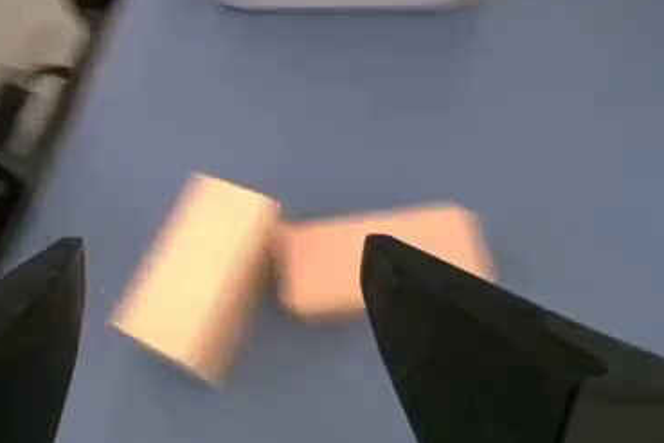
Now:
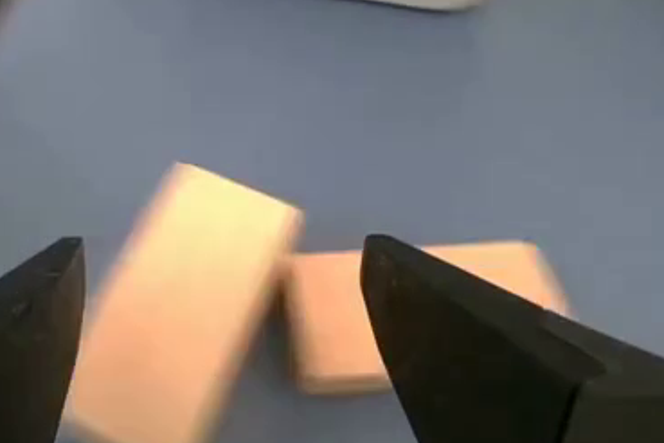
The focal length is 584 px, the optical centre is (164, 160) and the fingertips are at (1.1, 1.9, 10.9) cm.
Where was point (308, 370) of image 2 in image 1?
[297, 311]
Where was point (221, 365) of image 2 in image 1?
[226, 315]
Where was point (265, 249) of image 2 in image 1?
[250, 232]
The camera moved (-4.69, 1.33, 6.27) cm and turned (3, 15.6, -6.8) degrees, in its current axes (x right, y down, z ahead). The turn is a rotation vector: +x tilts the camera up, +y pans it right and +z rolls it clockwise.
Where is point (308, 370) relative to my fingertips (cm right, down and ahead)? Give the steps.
In image 1: (297, 311)
Lens distortion: small
With the camera's turn undone = (297, 311) rotated by (-3, -15.6, 6.8) degrees = (116, 346)
Shift in x = 116 - 308 = -192 px
Pixels from centre = 116 - 164 = -48 px
Depth = (focal length · move right - pixels from centre · move ahead) / shift = (584 · (-4.69) - (-48) · 6.27) / (-192) = (-2738.96 - (-300.96)) / (-192) = -2438 / (-192) = 12.7 cm
Right of the camera = (x - centre x) · depth / focal length = (308 - 164) · 12.7 / 584 = 3.1 cm
Down from the camera = (y - centre y) · depth / focal length = (370 - 160) · 12.7 / 584 = 4.6 cm
Offset = (right, down, depth) - fingertips = (3.1, 4.6, 12.7) - (1.1, 1.9, 10.9) = (2.0, 2.7, 1.8) cm
If I closed now, would that point be between the fingertips? no
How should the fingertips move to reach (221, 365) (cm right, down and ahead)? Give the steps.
In image 1: (226, 315)
Lens distortion: small
With the camera's turn undone = (226, 315) rotated by (-3, -15.6, 6.8) degrees = (45, 347)
Shift in x = 45 - 221 = -176 px
Pixels from centre = 45 - 164 = -119 px
Depth = (focal length · move right - pixels from centre · move ahead) / shift = (584 · (-4.69) - (-119) · 6.27) / (-176) = (-2738.96 - (-746.13)) / (-176) = -1992.83 / (-176) = 11.3 cm
Right of the camera = (x - centre x) · depth / focal length = (221 - 164) · 11.3 / 584 = 1.1 cm
Down from the camera = (y - centre y) · depth / focal length = (365 - 160) · 11.3 / 584 = 4.0 cm
Offset = (right, down, depth) - fingertips = (1.1, 4.0, 11.3) - (1.1, 1.9, 10.9) = (0.0, 2.1, 0.4) cm
If I closed now, would that point be between the fingertips? no
